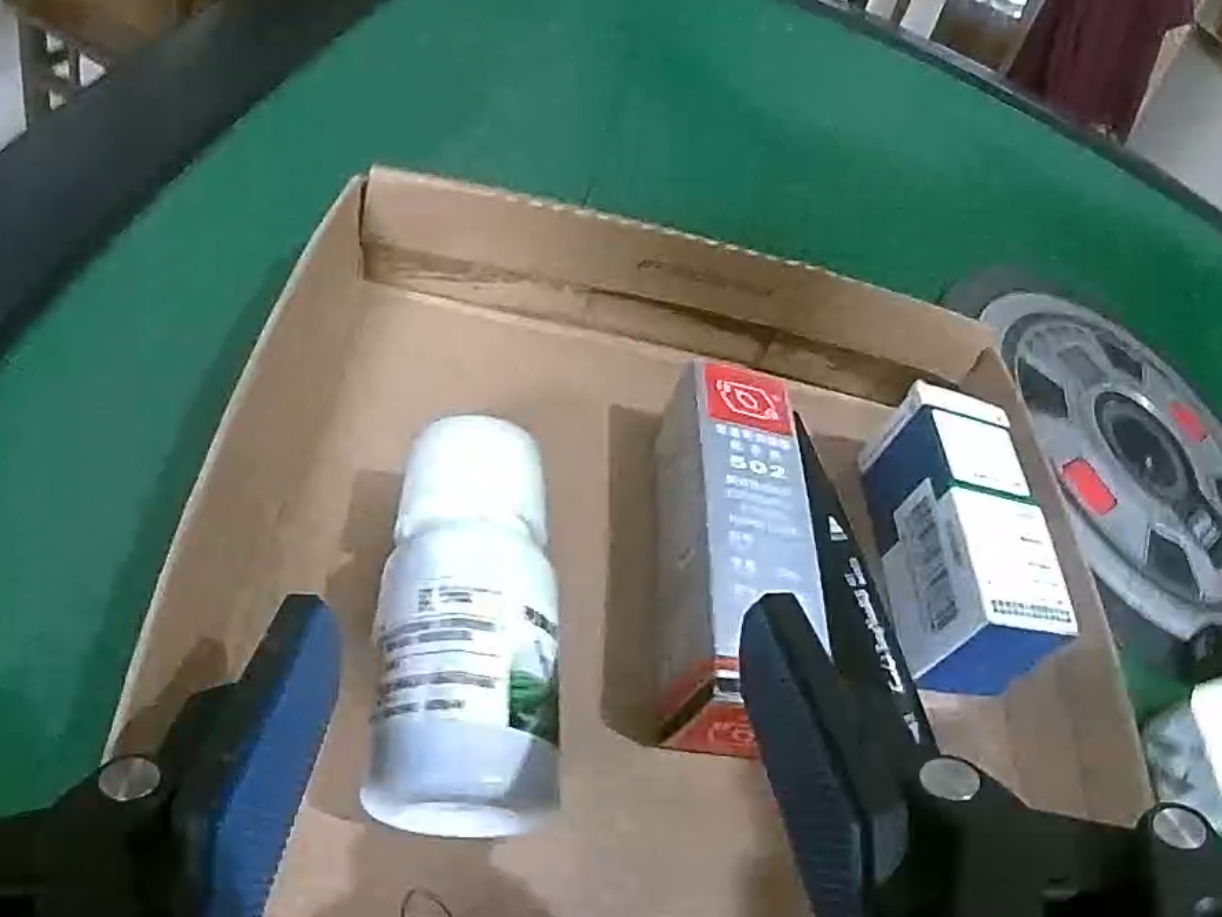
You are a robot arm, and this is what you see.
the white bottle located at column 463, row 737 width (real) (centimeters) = 3.2
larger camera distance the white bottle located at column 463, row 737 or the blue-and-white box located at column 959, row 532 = blue-and-white box
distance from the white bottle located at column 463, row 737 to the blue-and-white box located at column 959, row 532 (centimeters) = 12.4
